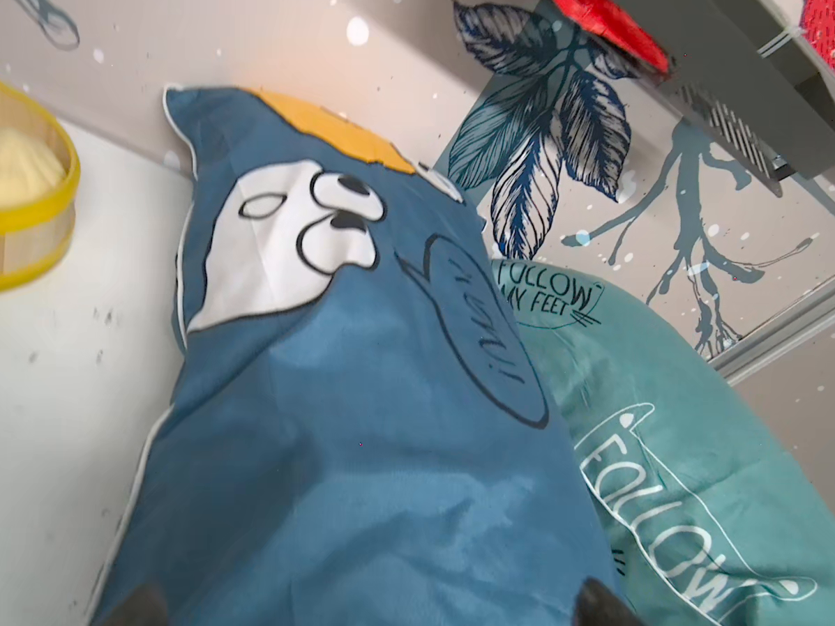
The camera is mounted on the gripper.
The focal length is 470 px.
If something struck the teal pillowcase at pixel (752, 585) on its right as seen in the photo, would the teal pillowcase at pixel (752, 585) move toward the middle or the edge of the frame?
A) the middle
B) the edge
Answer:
A
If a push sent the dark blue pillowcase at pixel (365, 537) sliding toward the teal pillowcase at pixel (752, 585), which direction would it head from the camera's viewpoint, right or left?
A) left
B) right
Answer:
B
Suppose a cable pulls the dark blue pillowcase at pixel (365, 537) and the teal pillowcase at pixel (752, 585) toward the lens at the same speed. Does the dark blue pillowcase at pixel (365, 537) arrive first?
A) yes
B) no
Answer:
A
